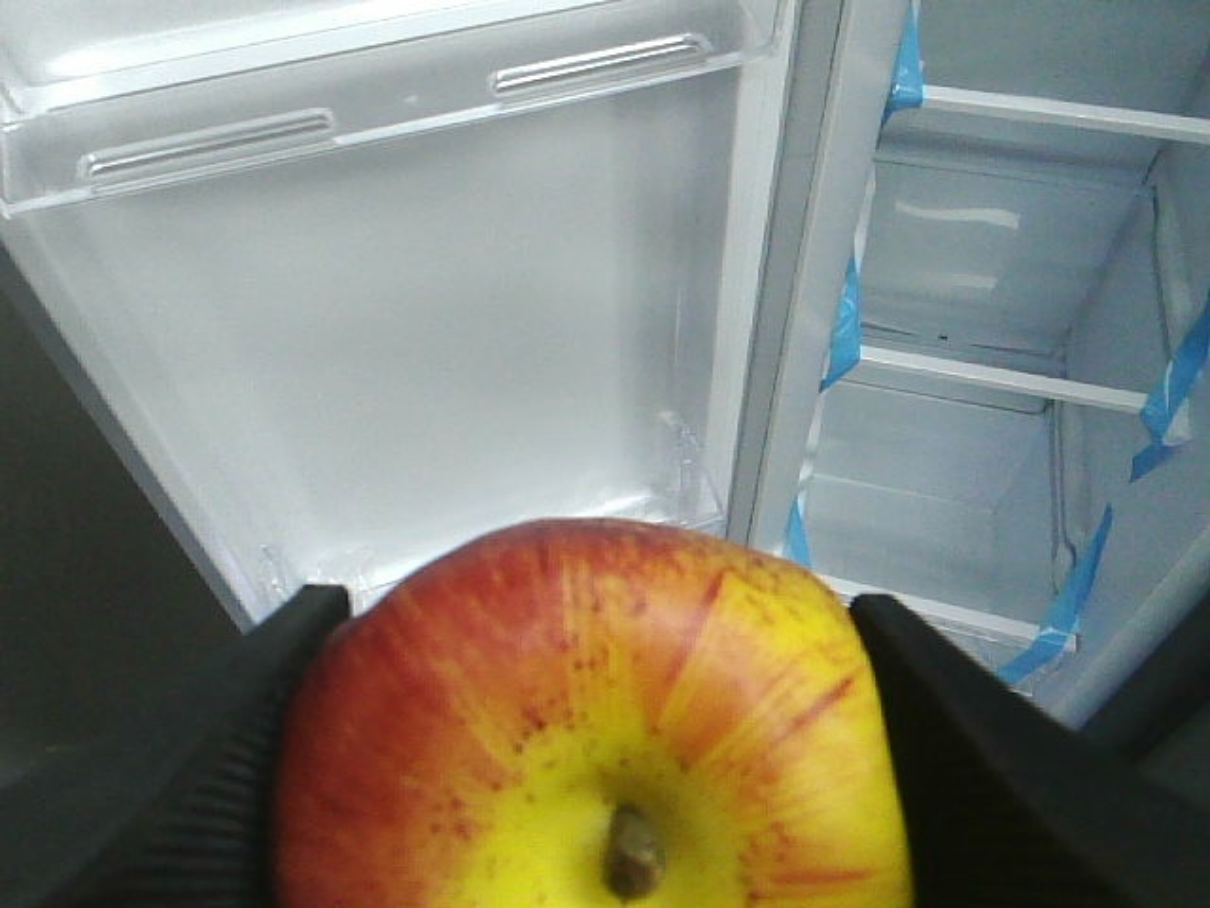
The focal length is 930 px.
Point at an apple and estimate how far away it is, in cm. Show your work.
Location: (587, 714)
Opposite edges: (290, 713), (880, 713)
Size in the image = 880 - 290 = 590 px
True size ≈ 6.0 cm
Distance = focal length × true size / size in the image = 930 × 6.0 / 590 = 9.5 cm
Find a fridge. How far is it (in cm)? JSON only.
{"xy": [829, 284], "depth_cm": 70.5}
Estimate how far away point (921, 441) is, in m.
1.27
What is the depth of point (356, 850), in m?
0.09
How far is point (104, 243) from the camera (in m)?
0.38
